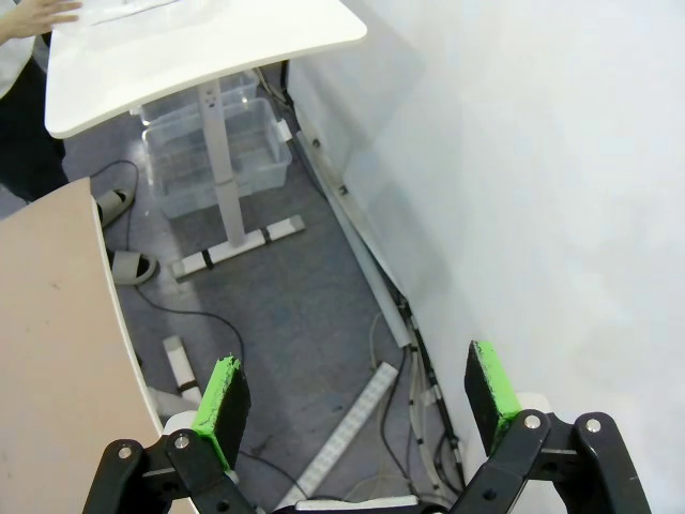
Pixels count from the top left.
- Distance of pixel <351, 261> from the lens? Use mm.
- About 1453 mm from the camera.
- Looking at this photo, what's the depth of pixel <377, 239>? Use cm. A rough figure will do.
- I'd estimate 135 cm.
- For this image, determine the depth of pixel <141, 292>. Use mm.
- 1358 mm from the camera.
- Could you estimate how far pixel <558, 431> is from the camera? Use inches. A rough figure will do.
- Around 3 in.
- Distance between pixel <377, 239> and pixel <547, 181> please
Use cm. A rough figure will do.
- About 79 cm, straight-line.
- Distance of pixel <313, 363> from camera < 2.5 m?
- yes
